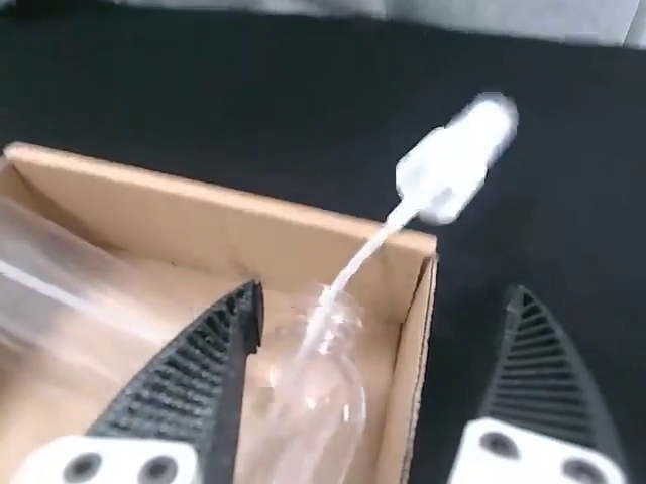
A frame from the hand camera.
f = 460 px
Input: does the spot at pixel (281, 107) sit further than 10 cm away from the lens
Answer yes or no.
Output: yes
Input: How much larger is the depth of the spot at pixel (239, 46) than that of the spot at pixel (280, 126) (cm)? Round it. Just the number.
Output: 4
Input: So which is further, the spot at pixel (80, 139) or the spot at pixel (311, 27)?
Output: spot at pixel (311, 27)
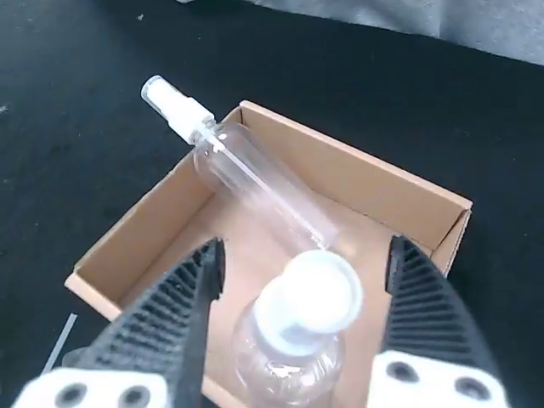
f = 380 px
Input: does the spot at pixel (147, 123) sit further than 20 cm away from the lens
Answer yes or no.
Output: yes
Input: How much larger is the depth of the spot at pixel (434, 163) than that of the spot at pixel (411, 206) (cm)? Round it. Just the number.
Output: 6
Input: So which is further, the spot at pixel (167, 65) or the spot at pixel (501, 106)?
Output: spot at pixel (167, 65)
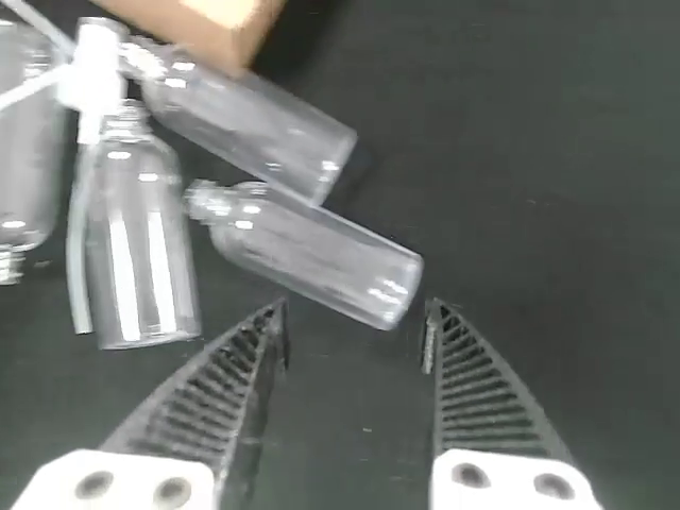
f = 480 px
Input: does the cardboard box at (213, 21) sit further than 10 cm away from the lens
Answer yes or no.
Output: yes
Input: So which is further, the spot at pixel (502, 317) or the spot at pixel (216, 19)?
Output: spot at pixel (502, 317)
